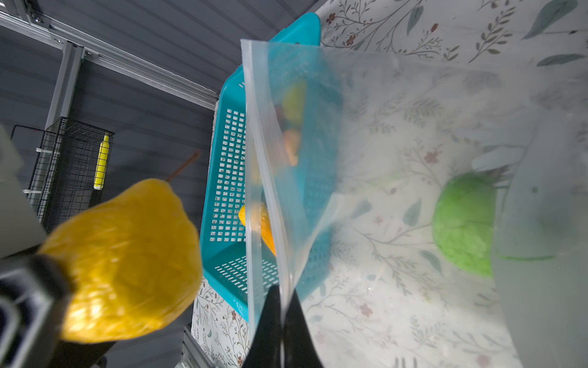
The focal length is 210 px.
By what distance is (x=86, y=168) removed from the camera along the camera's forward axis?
0.53 metres

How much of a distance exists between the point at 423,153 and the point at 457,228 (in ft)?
0.26

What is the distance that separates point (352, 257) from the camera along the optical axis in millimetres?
271

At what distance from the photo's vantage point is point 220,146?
422 mm

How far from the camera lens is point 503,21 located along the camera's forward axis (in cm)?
19.2

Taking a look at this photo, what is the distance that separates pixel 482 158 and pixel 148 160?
2.461 ft

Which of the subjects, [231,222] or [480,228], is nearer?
[480,228]

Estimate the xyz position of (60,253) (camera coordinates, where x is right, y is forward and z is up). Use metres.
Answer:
(-0.076, 0.070, -0.024)

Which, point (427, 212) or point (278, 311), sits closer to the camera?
point (278, 311)

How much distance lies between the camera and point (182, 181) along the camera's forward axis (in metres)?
0.70

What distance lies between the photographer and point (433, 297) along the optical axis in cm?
20.2

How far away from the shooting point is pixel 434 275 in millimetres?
204

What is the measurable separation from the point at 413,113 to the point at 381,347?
251 mm

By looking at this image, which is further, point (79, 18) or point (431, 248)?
point (79, 18)

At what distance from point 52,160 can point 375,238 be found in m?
0.70

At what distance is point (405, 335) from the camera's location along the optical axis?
214 millimetres

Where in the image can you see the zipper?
(265, 153)

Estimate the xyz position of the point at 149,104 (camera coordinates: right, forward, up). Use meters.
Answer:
(-0.423, 0.654, 0.222)
